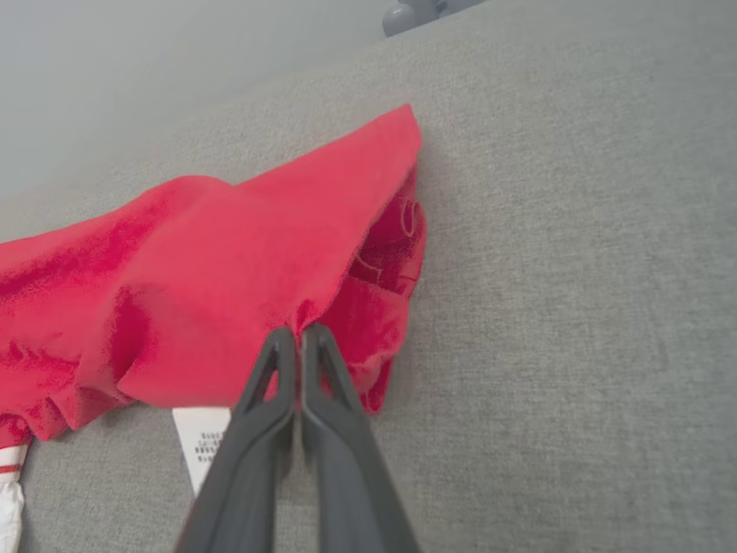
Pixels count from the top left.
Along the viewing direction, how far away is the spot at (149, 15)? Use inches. It's 21 in away.
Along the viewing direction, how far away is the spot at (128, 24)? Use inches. It's 21 in away.
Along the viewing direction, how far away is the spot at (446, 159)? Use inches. It's 9 in away.
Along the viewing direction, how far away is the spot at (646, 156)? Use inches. It's 7 in away.
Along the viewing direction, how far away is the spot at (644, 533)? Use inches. It's 5 in away.
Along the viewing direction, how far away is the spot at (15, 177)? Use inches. It's 31 in away.
